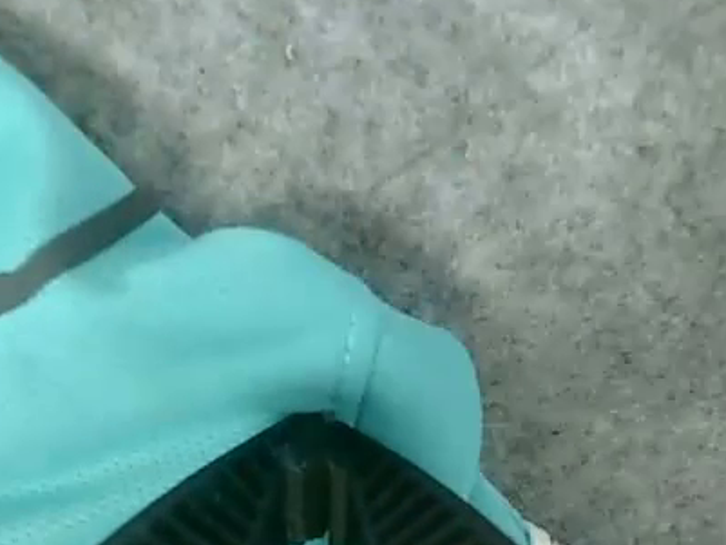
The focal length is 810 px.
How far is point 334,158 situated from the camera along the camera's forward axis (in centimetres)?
12.1

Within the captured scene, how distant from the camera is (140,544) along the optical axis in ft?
0.32

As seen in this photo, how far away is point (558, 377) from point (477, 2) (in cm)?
5.9

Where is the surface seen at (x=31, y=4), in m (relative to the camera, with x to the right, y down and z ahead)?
(-0.045, -0.036, 0.114)

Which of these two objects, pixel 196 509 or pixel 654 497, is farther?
pixel 654 497

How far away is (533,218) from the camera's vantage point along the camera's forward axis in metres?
0.13

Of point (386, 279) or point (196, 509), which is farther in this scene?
point (386, 279)

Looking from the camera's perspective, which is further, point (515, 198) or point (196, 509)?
point (515, 198)

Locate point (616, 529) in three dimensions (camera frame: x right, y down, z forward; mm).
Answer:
(43, 44, 137)

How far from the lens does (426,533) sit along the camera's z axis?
0.10 meters

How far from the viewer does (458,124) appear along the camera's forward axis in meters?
0.12

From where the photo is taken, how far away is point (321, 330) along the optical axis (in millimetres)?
119

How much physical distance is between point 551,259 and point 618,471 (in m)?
0.04

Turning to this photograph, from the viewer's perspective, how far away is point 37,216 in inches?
4.35

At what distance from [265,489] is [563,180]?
6.4cm

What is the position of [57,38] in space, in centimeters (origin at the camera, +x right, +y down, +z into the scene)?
(-4.2, -3.2, 11.5)

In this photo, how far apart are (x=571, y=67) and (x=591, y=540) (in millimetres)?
78

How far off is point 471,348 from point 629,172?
0.04 m

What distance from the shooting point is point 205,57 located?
0.12 metres

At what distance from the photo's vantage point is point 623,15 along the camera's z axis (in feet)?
0.40

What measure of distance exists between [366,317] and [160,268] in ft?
0.10
